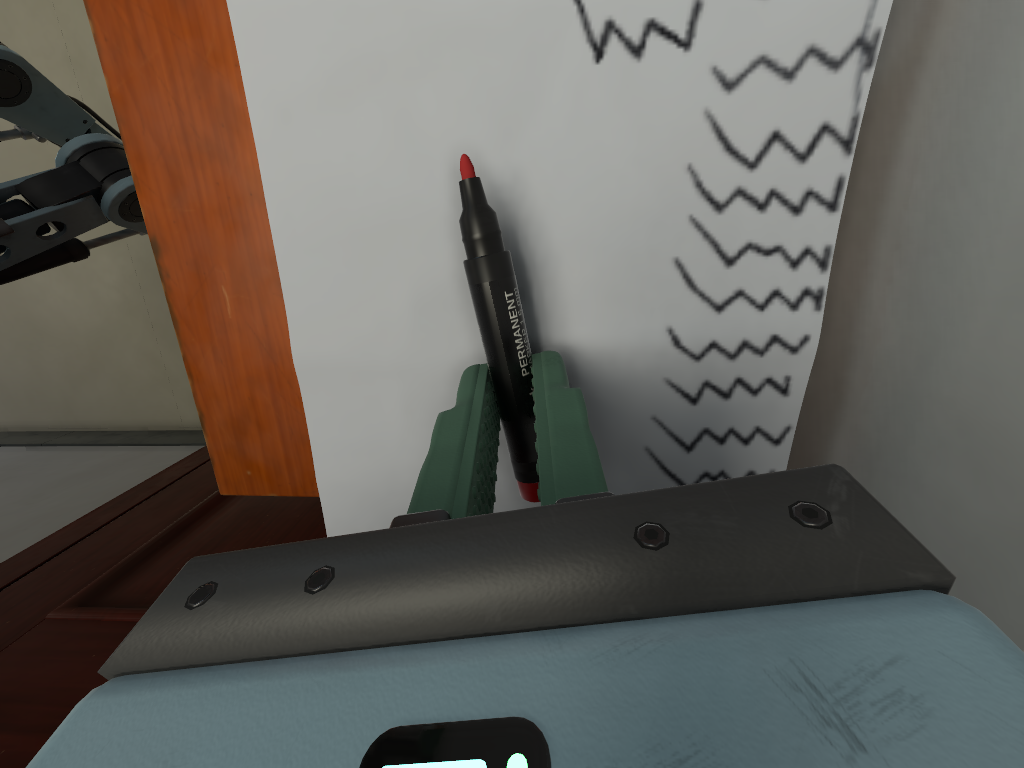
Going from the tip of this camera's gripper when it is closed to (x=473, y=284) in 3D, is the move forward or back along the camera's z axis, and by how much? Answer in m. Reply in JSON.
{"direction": "back", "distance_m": 0.022}

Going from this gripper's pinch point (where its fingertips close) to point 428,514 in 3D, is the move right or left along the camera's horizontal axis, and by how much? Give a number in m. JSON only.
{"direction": "left", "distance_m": 0.019}

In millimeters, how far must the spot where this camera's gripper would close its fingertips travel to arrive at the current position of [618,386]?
45

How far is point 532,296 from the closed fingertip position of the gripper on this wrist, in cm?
3.4

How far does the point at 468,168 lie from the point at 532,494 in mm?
114

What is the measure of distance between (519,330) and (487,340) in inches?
0.45

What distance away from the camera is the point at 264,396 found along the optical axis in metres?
0.312

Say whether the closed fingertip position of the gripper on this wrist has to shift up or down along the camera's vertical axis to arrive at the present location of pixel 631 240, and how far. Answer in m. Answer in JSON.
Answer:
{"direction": "up", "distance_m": 0.052}

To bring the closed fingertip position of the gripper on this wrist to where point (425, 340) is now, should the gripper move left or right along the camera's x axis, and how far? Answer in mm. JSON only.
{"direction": "left", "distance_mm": 37}

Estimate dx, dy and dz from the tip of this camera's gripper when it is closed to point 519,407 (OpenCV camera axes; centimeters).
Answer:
(0.1, 0.9, -1.1)

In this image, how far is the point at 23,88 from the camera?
23.27 inches

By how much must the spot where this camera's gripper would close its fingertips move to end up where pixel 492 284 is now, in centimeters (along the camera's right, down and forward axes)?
(-0.8, -3.0, -2.4)

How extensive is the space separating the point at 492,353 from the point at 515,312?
0.052 ft

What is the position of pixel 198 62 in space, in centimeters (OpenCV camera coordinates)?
(-19.1, -19.6, 24.6)

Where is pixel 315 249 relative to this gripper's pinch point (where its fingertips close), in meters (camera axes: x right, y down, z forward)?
(-0.078, -0.051, 0.005)

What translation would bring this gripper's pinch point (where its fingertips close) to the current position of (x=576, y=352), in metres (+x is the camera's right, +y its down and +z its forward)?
(0.024, -0.011, 0.009)

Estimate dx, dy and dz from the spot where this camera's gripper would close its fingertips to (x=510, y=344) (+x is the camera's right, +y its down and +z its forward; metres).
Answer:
(-0.002, -0.012, -0.018)

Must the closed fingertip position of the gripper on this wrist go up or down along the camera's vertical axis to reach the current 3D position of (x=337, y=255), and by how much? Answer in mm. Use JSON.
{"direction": "up", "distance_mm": 49}

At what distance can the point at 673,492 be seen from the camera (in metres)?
0.062

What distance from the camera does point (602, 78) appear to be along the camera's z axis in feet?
0.439
